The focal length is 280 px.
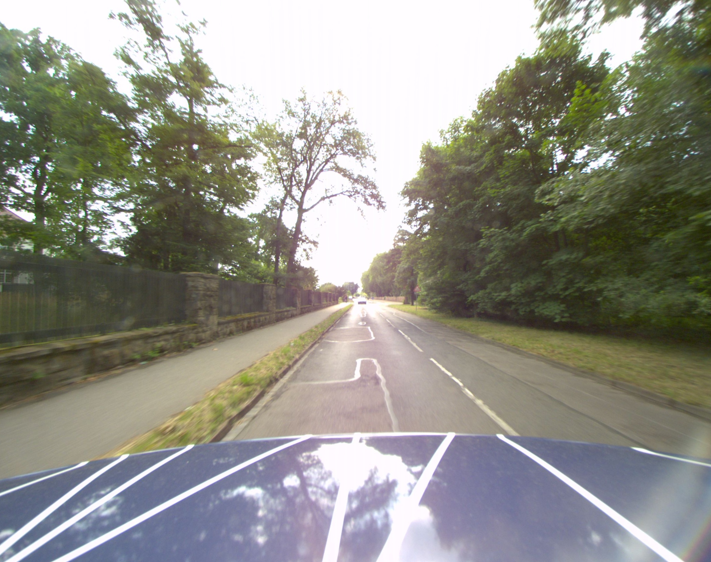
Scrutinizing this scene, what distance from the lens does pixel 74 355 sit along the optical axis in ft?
14.5

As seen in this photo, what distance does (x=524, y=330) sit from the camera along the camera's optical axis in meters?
14.2

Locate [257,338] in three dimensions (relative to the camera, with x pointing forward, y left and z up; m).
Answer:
(10.35, 3.65, -2.15)

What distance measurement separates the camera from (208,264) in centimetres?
1207

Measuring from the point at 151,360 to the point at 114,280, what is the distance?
1.83 m

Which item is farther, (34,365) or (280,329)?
(280,329)

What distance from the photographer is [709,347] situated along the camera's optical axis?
8.46m

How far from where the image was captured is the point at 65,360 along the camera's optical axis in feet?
14.0

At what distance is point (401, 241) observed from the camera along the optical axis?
6146 centimetres

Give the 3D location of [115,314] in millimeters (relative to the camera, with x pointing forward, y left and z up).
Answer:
(5506, 4731, -661)

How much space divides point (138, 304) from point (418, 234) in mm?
18116

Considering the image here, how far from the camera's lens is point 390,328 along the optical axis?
15240 millimetres

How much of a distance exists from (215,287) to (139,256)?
555cm

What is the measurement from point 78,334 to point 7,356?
0.96m

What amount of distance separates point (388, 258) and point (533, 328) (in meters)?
46.7

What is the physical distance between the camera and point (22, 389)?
12.2 ft

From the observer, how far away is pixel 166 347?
657 cm

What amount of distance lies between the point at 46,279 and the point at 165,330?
2.86 metres

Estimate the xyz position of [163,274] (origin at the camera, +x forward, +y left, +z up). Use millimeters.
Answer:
(13031, 8905, 298)

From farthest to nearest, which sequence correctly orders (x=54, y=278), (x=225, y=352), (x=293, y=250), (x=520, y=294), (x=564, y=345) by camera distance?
(x=293, y=250) > (x=520, y=294) > (x=564, y=345) > (x=225, y=352) > (x=54, y=278)

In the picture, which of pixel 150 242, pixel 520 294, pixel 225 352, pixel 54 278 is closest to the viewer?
pixel 54 278

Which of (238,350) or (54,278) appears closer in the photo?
(54,278)

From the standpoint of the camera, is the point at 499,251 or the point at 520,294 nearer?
the point at 520,294
